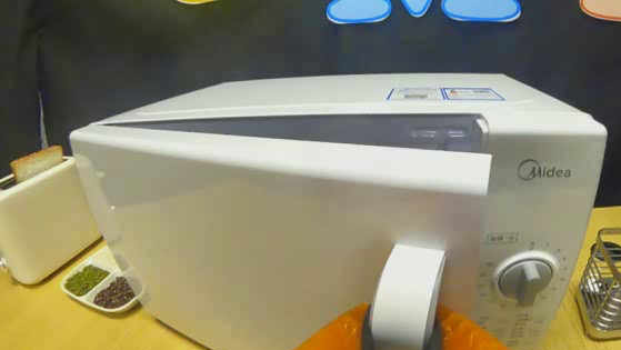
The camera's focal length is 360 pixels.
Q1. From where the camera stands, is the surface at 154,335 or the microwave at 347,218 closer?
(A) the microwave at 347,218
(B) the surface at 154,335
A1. A

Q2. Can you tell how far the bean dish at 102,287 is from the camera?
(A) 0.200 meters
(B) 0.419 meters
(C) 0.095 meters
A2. B

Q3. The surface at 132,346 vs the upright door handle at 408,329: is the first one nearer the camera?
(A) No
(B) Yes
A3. A

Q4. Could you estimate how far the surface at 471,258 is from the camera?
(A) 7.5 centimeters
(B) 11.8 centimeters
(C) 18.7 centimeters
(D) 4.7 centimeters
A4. B

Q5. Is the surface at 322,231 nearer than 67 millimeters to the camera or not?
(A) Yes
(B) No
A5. B

